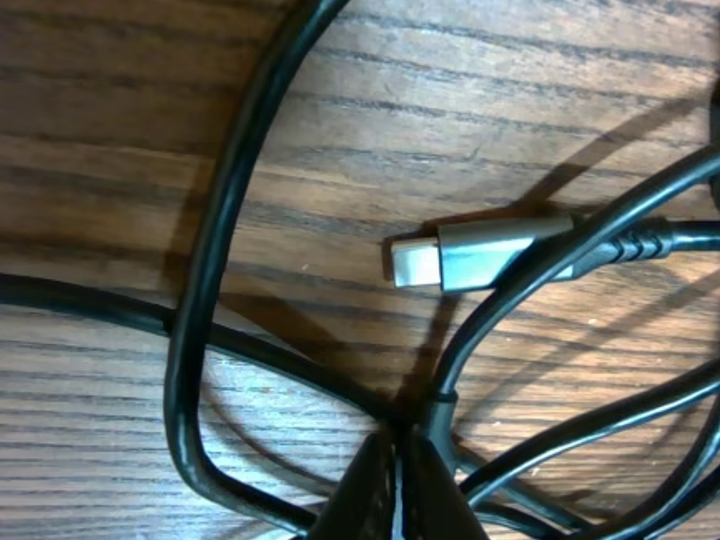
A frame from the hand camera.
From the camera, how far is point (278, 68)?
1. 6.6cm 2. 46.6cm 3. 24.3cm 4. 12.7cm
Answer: 1.
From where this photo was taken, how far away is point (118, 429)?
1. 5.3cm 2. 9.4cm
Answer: 2.
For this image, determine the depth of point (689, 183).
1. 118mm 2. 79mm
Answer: 2.
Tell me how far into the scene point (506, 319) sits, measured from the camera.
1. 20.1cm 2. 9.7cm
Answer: 2.
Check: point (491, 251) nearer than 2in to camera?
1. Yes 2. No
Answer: 2.
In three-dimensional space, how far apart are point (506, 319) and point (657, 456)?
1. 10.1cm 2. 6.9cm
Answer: 2.
